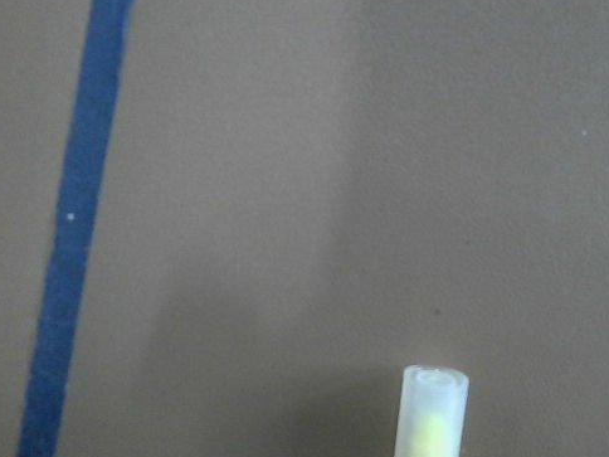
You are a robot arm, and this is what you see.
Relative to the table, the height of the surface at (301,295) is 0in.
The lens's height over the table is 6in.
